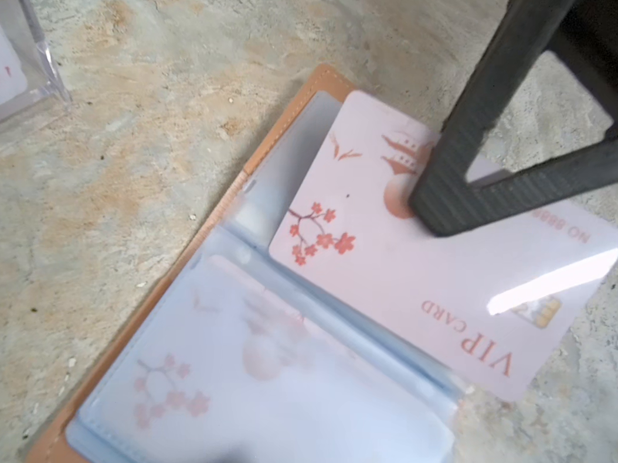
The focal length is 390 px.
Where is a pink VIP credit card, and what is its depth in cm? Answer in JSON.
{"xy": [446, 272], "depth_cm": 11.2}
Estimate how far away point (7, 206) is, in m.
0.107
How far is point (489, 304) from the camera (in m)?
0.110
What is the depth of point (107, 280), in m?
0.110
